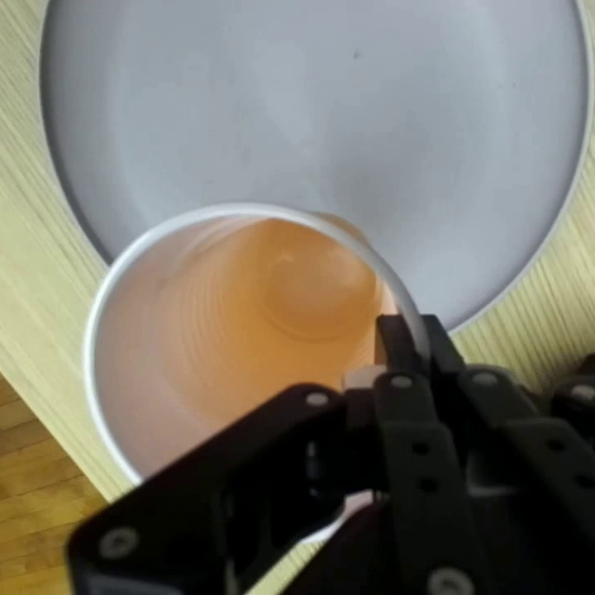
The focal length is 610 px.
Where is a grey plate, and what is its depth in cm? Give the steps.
Location: (387, 112)
Edge pixels: (54, 164), (580, 164)
Span in pixels = 580 - 54 = 526 px
Physical span ~ 26.6 cm
Distance = focal length * physical span / span in pixels = 610 * 26.6 / 526 = 30.8 cm
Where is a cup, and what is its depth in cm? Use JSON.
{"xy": [245, 294], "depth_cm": 24.6}
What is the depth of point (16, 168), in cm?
34.3
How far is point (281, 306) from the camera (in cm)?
25.9
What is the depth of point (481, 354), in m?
0.34
